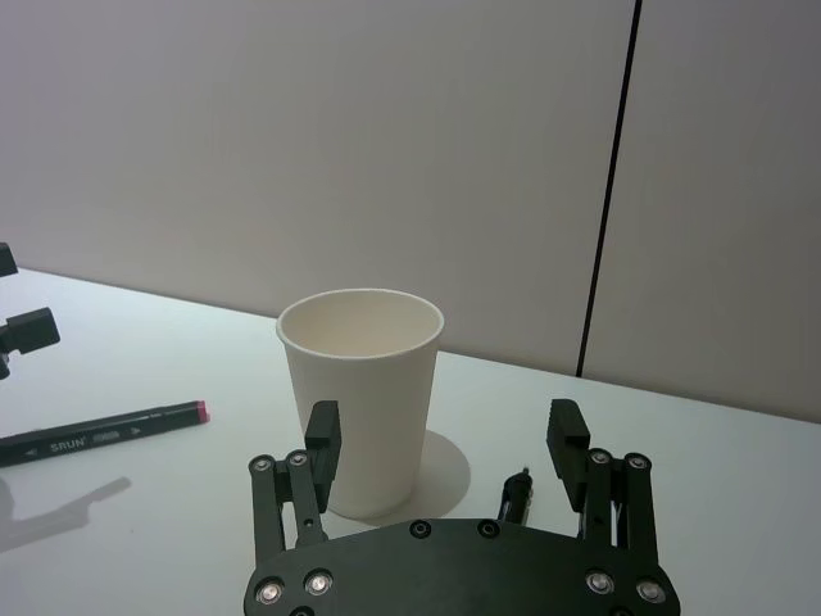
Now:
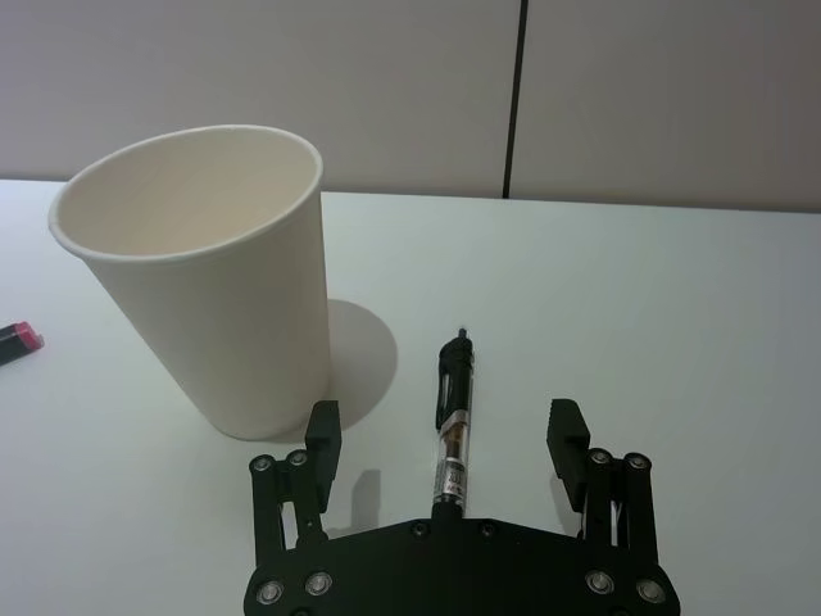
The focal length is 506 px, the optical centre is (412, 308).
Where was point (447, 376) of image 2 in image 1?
[507, 502]
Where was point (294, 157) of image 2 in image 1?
[425, 316]
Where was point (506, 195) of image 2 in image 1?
[578, 374]
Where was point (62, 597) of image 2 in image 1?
[196, 595]
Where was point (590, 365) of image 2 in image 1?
hidden
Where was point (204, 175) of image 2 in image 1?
[363, 319]
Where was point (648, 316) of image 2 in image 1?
[692, 491]
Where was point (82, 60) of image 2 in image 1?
[284, 235]
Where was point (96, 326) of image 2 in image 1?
[248, 415]
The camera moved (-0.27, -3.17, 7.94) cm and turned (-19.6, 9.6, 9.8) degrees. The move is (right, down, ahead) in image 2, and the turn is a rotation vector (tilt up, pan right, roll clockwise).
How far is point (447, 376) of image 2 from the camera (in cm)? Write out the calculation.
In image 1: (507, 502)
Lens distortion: small
With the camera's turn undone = (507, 502) rotated by (19.6, -9.6, -9.8) degrees = (432, 309)
Shift in y = 309 - 376 = -67 px
Pixels from centre = 309 - 308 = 1 px
Depth = (focal length * move down - pixels from centre * move ahead) / shift = (506 * (-3.17) - 1 * 7.94) / (-67) = (-1604.02 - 7.94) / (-67) = -1611.96 / (-67) = 24.1 cm
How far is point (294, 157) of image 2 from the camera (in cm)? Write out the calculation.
In image 1: (425, 316)
Lens distortion: small
With the camera's turn undone = (425, 316) rotated by (19.6, -9.6, -9.8) degrees = (323, 142)
Shift in x = 323 - 294 = 29 px
Pixels from centre = 323 - 412 = -89 px
Depth = (focal length * move right - pixels from centre * move ahead) / shift = (506 * (-0.27) - (-89) * 7.94) / 29 = (-136.62 - (-706.66)) / 29 = 570.04 / 29 = 19.7 cm
